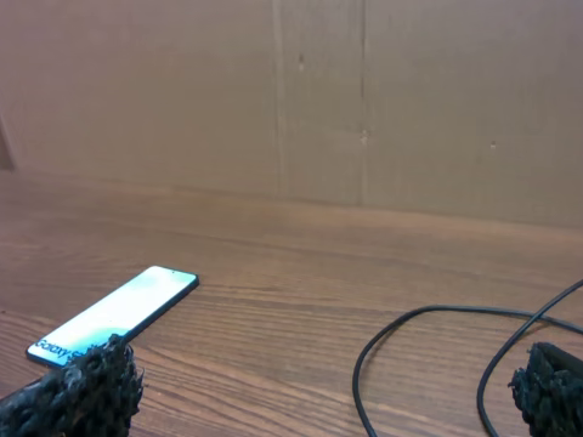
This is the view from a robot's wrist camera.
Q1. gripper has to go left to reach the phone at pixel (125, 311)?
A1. Yep

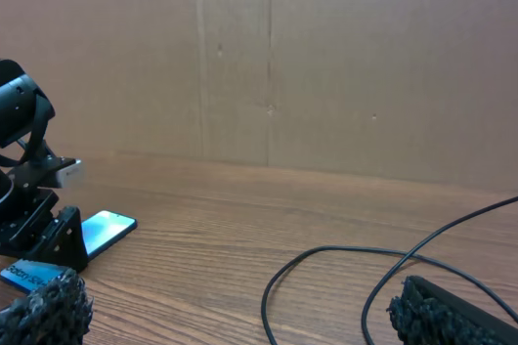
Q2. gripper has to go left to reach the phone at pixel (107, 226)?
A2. Yep

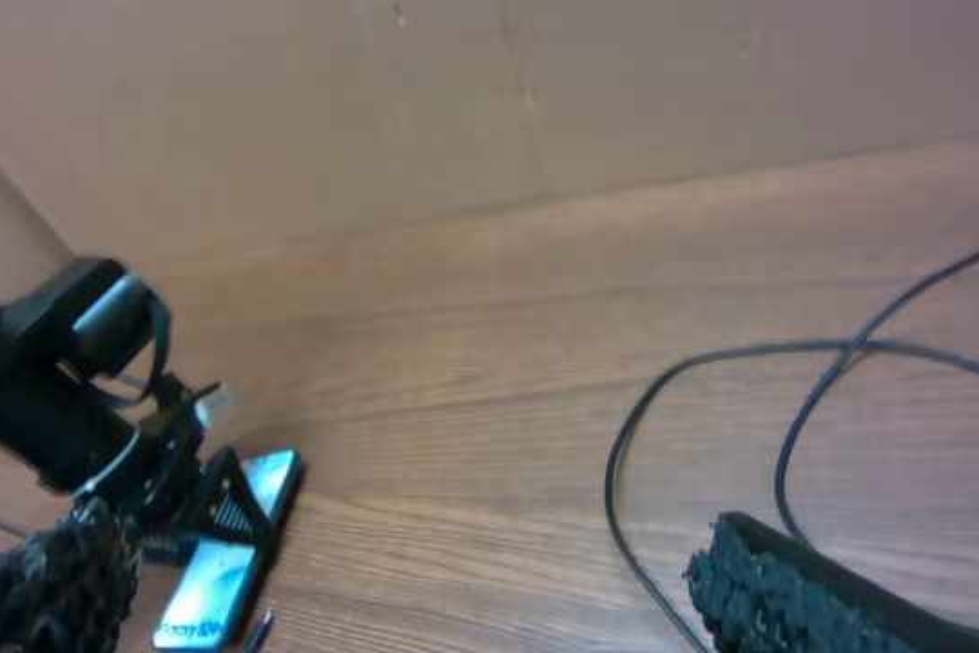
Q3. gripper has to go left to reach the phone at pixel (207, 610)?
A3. Yep

